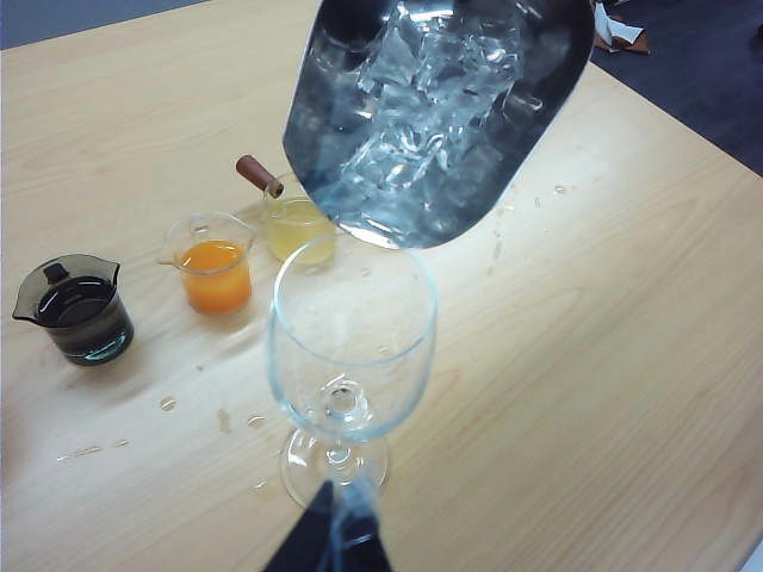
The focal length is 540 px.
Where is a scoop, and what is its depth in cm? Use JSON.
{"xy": [425, 100], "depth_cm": 23.8}
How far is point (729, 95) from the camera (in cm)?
214.9
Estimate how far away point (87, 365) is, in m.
0.389
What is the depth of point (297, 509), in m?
0.352
